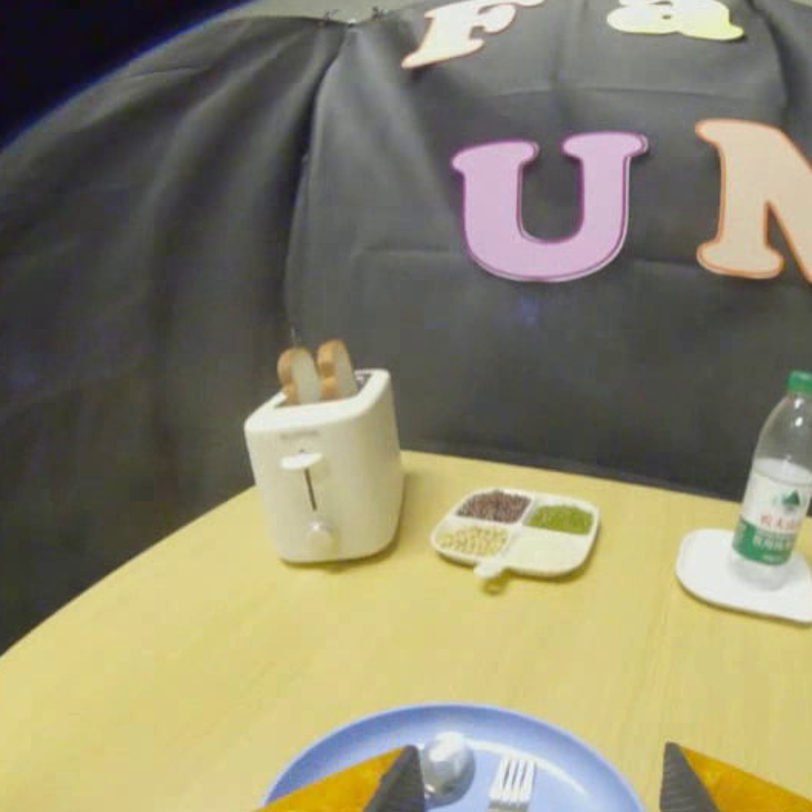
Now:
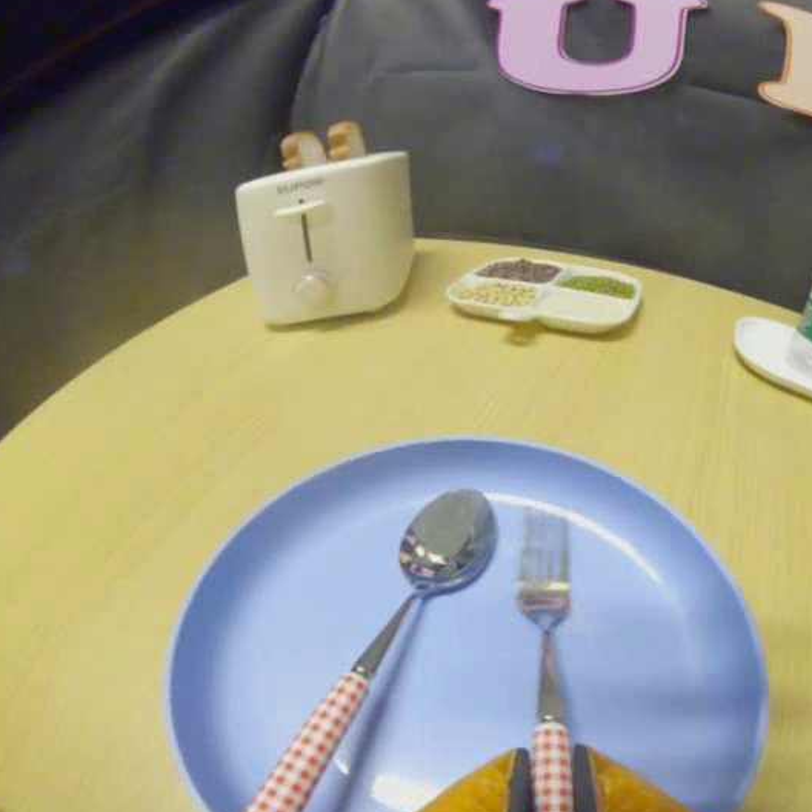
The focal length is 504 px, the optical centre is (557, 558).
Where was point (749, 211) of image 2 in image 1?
[691, 414]
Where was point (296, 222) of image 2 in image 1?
[300, 475]
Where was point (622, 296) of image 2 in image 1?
[580, 531]
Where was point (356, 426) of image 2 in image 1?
[364, 675]
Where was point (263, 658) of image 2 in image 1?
out of view
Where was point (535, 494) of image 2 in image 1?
[503, 742]
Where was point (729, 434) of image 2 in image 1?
[664, 664]
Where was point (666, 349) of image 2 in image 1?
[616, 585]
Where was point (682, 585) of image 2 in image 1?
[609, 805]
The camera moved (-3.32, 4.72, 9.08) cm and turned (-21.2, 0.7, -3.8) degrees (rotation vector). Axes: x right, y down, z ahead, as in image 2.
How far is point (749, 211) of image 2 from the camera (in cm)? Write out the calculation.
Match in image 1: (691, 414)
Lens distortion: too large to triangulate
Depth by eye ≈ 42.3 cm
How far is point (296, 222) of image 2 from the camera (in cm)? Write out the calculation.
Match in image 1: (300, 475)
Lens distortion: too large to triangulate
Depth by eye ≈ 25.0 cm
